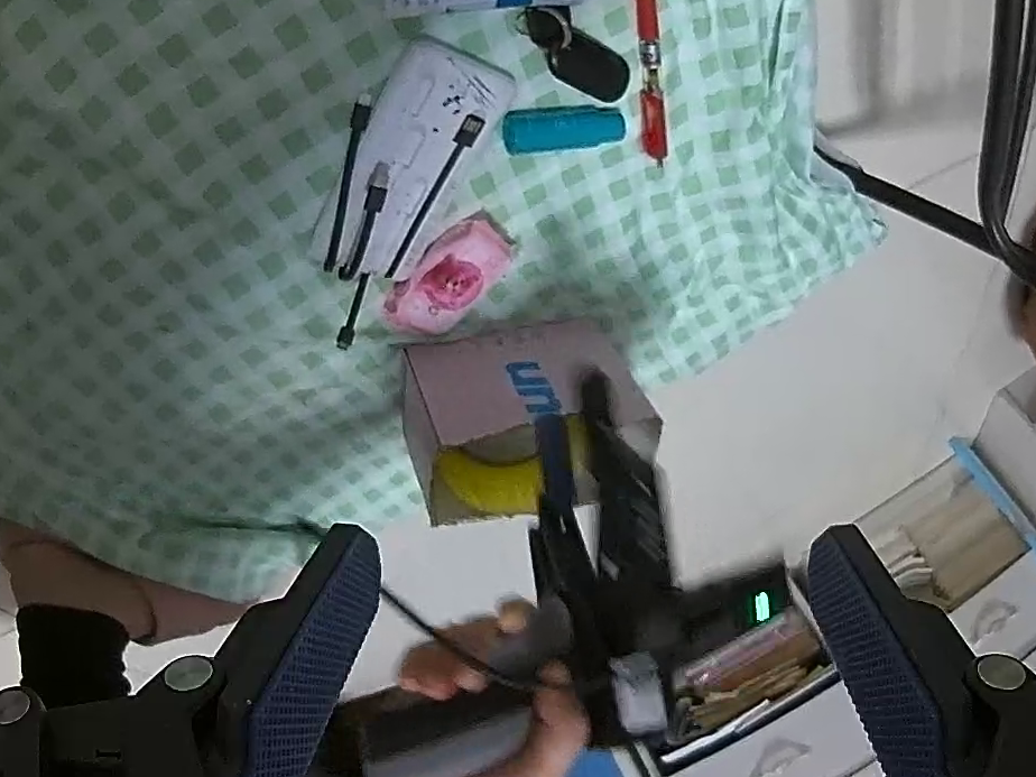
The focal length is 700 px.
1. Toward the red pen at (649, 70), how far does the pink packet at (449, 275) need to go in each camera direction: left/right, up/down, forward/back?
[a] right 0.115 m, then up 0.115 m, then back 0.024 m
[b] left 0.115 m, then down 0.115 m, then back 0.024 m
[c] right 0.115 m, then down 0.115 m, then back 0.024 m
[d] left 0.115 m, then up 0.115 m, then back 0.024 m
[a]
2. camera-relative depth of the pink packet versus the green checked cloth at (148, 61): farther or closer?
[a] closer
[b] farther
[b]
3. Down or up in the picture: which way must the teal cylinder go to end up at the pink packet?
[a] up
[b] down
[b]
